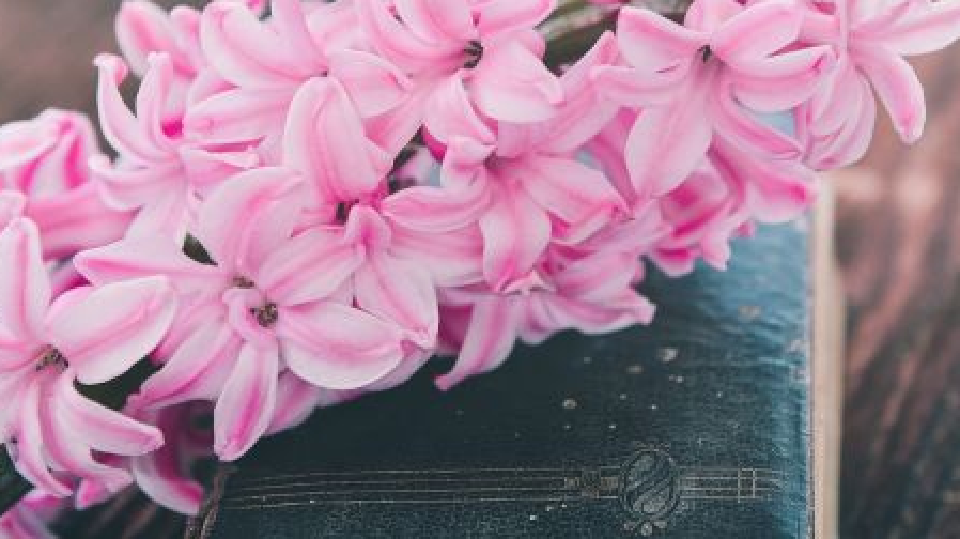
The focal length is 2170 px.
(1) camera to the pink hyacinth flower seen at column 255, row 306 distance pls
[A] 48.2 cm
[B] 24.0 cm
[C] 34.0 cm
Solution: B
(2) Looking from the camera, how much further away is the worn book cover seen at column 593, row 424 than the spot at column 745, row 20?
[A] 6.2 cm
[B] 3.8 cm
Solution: B
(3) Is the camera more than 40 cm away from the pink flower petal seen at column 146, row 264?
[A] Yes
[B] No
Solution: B
